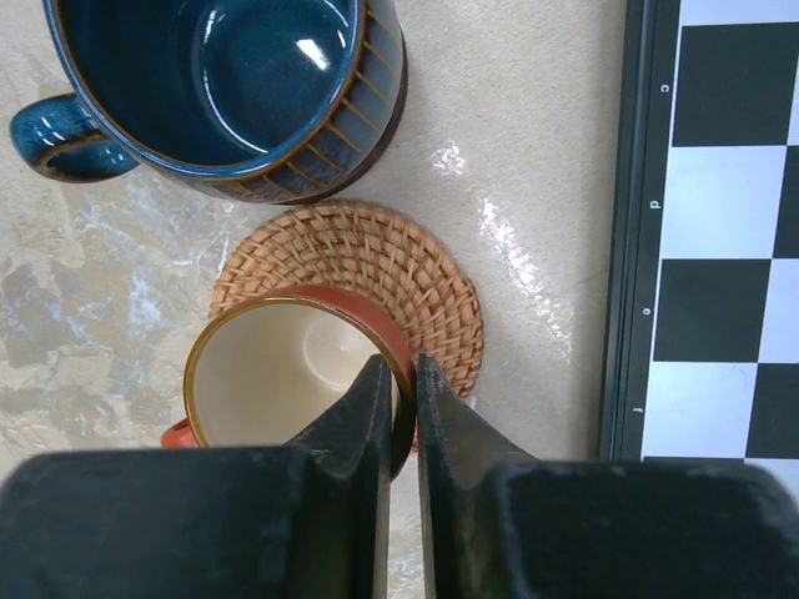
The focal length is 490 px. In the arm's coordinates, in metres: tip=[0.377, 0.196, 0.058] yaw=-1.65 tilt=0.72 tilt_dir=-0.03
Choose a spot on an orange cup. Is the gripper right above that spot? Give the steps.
Orange cup: at (276, 358)
Where the gripper would land: (404, 366)
Offset right in the picture ≈ -0.042 m
Offset up in the picture ≈ 0.000 m
Picture right, in the arm's axes = (cos(yaw), sin(yaw)) = (cos(-1.65), sin(-1.65)) = (-0.079, -0.997)
Picture up, in the arm's axes = (-sin(yaw), cos(yaw)) = (0.997, -0.079)
Move = offset right * picture right + offset up * picture up = -0.042 * (-0.079, -0.997) + 0.000 * (0.997, -0.079) = (0.003, 0.042) m
Target = tip + move = (0.377, 0.196) + (0.003, 0.042) = (0.380, 0.238) m
Length of the move = sqrt(0.003^2 + 0.042^2) = 0.042 m
Lined up (within 0.02 m)? 0.042 >= 0.02, so no
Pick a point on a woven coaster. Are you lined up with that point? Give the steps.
Woven coaster: at (362, 248)
Where the gripper would land: (404, 366)
Offset right in the picture ≈ -0.018 m
Offset up in the picture ≈ 0.034 m
Picture right, in the arm's axes = (cos(yaw), sin(yaw)) = (cos(-1.65), sin(-1.65)) = (-0.079, -0.997)
Picture up, in the arm's axes = (-sin(yaw), cos(yaw)) = (0.997, -0.079)
Move = offset right * picture right + offset up * picture up = -0.018 * (-0.079, -0.997) + 0.034 * (0.997, -0.079) = (0.035, 0.015) m
Target = tip + move = (0.377, 0.196) + (0.035, 0.015) = (0.412, 0.211) m
Length of the move = sqrt(0.035^2 + 0.015^2) = 0.038 m
Lined up (within 0.02 m)? 0.038 >= 0.02, so no
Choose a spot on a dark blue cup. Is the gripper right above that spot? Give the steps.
Dark blue cup: at (256, 100)
Where the gripper would land: (404, 366)
Offset right in the picture ≈ -0.055 m
Offset up in the picture ≈ 0.086 m
Picture right, in the arm's axes = (cos(yaw), sin(yaw)) = (cos(-1.65), sin(-1.65)) = (-0.079, -0.997)
Picture up, in the arm's axes = (-sin(yaw), cos(yaw)) = (0.997, -0.079)
Move = offset right * picture right + offset up * picture up = -0.055 * (-0.079, -0.997) + 0.086 * (0.997, -0.079) = (0.090, 0.048) m
Target = tip + move = (0.377, 0.196) + (0.090, 0.048) = (0.467, 0.244) m
Length of the move = sqrt(0.090^2 + 0.048^2) = 0.102 m
Lined up (within 0.02 m)? 0.102 >= 0.02, so no
